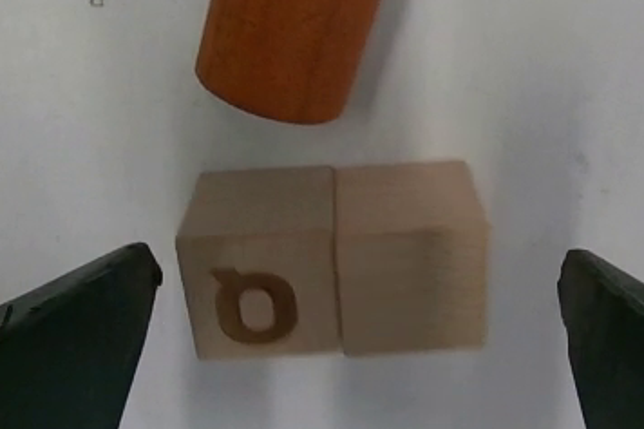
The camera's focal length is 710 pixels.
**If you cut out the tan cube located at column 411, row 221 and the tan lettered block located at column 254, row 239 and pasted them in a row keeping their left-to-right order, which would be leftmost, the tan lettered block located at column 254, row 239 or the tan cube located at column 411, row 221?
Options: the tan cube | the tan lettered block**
the tan lettered block

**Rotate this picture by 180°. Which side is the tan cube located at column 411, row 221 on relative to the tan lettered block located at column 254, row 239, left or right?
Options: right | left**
left

